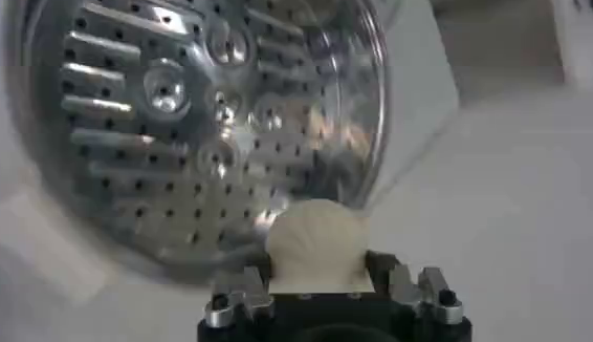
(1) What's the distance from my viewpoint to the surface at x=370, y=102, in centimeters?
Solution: The depth is 35.3cm.
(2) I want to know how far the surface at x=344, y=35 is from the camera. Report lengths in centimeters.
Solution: Its depth is about 35.7cm.
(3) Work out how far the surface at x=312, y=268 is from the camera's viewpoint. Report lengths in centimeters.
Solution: The camera is 17.7cm from the surface at x=312, y=268.
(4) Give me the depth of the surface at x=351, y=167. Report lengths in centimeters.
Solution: Approximately 33.9cm.
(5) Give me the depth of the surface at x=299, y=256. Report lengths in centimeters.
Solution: Somewhere near 18.0cm.
